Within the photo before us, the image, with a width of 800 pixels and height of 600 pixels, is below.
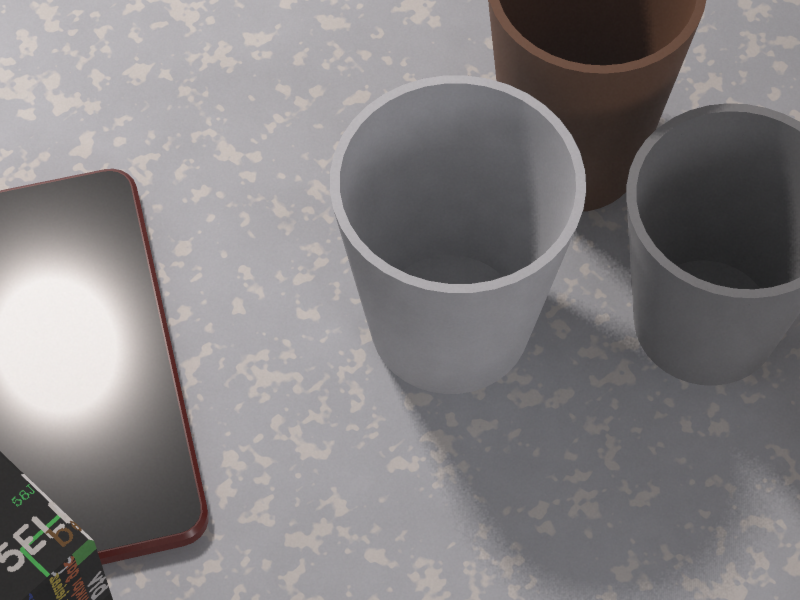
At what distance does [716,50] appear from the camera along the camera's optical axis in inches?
29.86

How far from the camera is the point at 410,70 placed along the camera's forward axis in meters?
0.753

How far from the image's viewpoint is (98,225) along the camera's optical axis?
712 mm

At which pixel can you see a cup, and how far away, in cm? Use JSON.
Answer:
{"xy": [596, 93], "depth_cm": 64.6}

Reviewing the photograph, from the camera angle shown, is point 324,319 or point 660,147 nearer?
point 660,147

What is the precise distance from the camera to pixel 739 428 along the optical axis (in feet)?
2.249

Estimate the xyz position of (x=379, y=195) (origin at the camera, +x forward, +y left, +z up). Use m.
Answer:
(0.668, 0.007, 0.033)

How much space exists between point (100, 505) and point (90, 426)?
0.092ft

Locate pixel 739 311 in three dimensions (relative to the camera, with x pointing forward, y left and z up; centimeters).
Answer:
(62.9, -10.2, -0.3)

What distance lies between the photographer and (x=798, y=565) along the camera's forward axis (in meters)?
0.662

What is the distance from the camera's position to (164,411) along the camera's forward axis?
26.70 inches

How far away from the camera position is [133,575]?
0.660 meters

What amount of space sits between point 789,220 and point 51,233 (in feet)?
0.810

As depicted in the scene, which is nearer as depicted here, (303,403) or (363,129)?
(363,129)

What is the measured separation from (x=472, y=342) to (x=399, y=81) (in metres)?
0.141

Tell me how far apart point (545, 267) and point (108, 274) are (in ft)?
0.546

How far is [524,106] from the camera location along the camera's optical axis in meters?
0.640

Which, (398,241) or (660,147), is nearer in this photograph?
(660,147)
